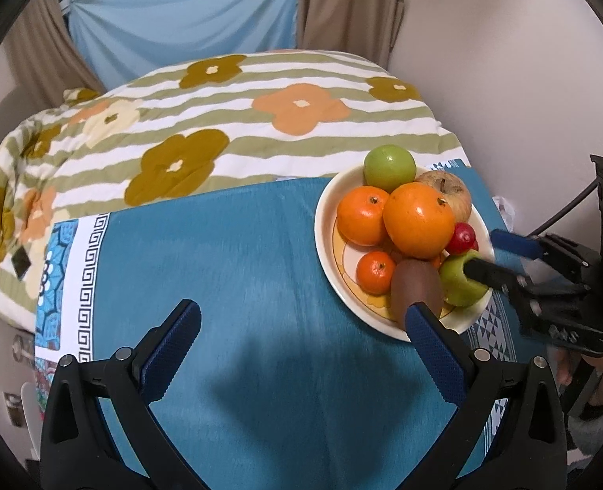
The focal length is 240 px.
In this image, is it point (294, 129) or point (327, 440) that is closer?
point (327, 440)

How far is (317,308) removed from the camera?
0.206 meters

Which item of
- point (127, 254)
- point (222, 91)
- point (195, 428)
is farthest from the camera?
point (222, 91)

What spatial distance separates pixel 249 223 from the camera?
0.243 meters

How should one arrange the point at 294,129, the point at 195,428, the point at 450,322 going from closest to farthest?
the point at 195,428
the point at 450,322
the point at 294,129

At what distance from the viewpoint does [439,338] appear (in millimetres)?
78

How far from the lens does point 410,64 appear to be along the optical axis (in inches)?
33.64

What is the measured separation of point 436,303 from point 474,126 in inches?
34.83

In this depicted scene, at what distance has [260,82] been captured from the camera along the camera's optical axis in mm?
696

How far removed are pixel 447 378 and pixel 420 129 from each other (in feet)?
2.378

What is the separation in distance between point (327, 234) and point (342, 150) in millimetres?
427

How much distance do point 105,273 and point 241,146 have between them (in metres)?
0.444

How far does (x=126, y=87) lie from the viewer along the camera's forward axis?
2.256 ft

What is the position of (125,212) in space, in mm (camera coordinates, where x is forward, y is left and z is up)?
(242, 220, 37)

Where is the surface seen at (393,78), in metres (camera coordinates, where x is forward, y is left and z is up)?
(0.788, -0.387, 0.693)

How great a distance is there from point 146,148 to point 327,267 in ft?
2.155

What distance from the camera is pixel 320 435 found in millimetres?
155

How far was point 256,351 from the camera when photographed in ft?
0.612

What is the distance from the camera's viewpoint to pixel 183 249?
0.740ft

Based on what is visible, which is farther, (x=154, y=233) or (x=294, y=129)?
(x=294, y=129)

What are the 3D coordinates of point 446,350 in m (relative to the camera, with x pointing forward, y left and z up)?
(0.071, -0.053, -0.039)

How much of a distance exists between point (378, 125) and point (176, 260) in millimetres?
641

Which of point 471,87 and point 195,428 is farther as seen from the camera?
point 471,87
